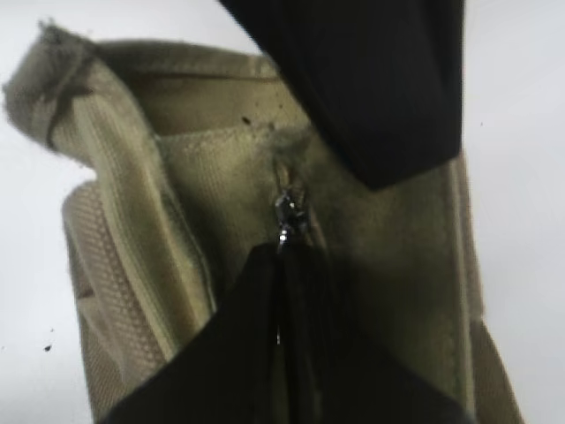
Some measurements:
lens-to-point at (42, 267) distance: 0.262 m.
the point at (60, 307) distance from lens: 0.259 m.
the point at (484, 165) distance from lens: 0.281 m.
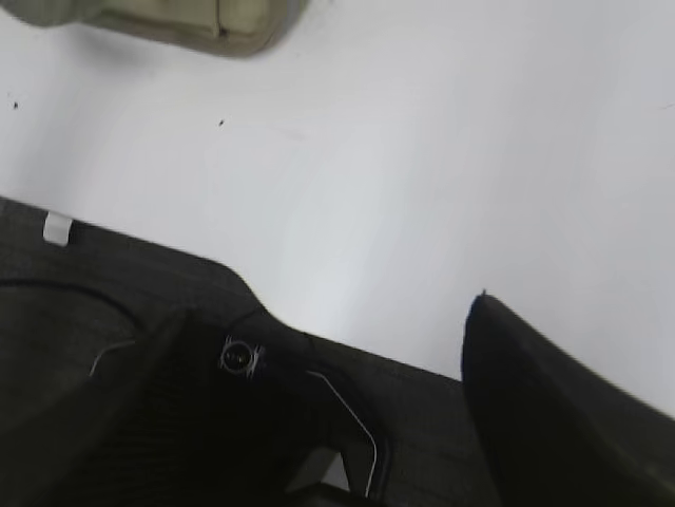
lens-to-point at (314, 430) distance: 0.972 m.
the point at (207, 106) distance from lens: 0.336 m.
the point at (528, 334) distance from lens: 0.099 m.
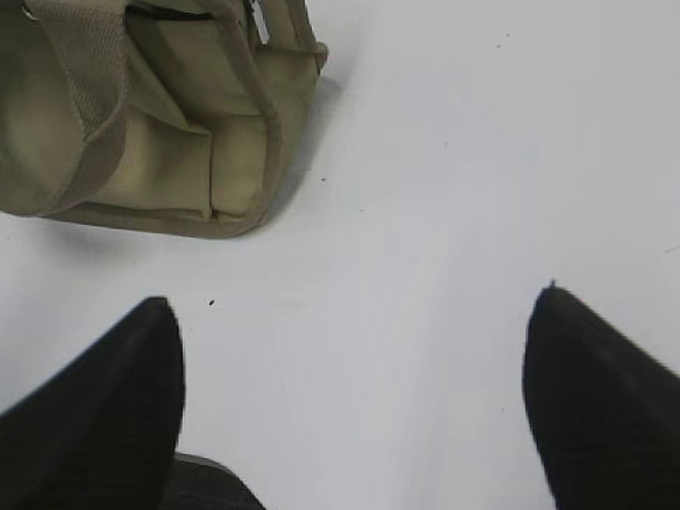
lens-to-point at (287, 151) distance: 0.421 m.
the point at (86, 416) distance from lens: 0.086 m.
the point at (547, 357) distance from lens: 0.109 m.
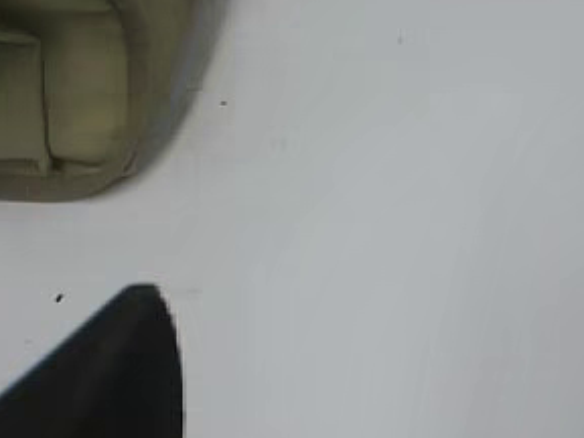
lens-to-point at (499, 49) distance: 0.421 m.
the point at (530, 404) distance from lens: 0.339 m.
the point at (568, 264) distance from lens: 0.363 m.
